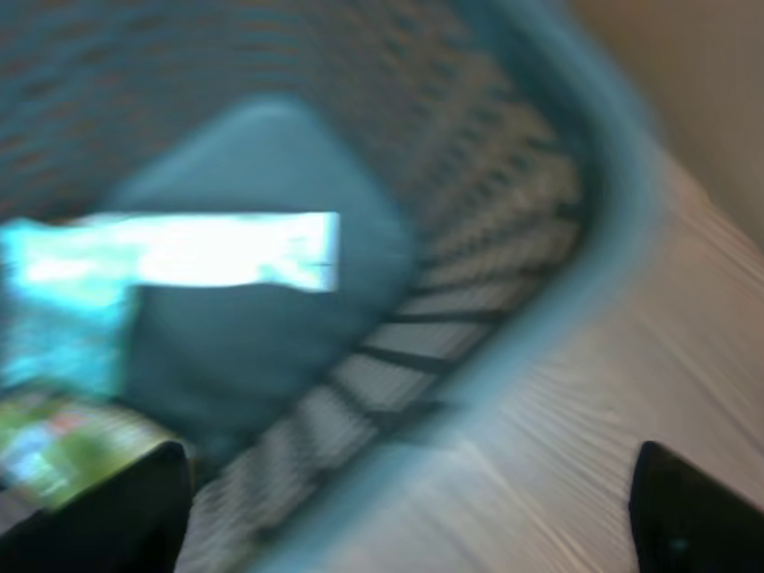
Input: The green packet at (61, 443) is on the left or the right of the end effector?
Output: Left.
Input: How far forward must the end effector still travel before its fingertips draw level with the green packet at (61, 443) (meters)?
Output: 0.195 meters.
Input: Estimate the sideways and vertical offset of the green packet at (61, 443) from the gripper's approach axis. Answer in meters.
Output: Left: 0.231 meters / down: 0.176 meters.
